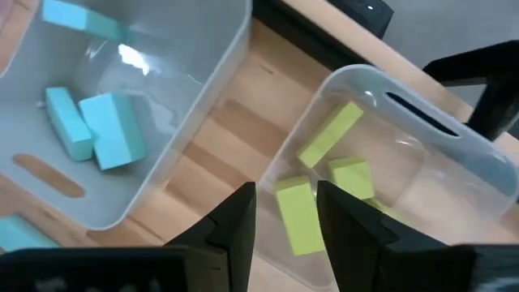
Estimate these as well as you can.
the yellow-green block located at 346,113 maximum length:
6 centimetres
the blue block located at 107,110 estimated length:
6 centimetres
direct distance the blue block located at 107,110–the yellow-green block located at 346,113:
20 centimetres
